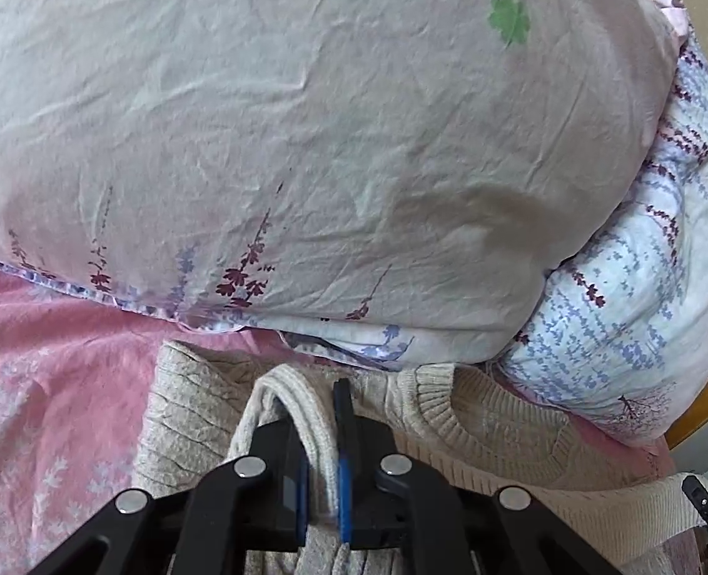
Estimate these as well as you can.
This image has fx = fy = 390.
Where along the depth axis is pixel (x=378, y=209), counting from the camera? Roughly 145 millimetres.
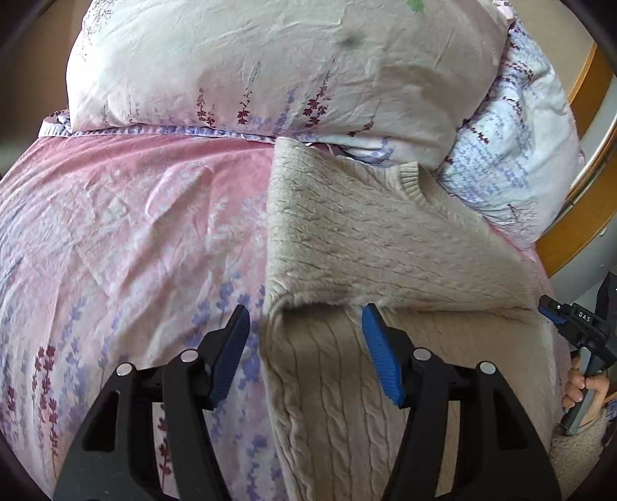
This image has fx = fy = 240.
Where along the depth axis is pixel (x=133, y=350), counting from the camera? Roughly 92 millimetres.
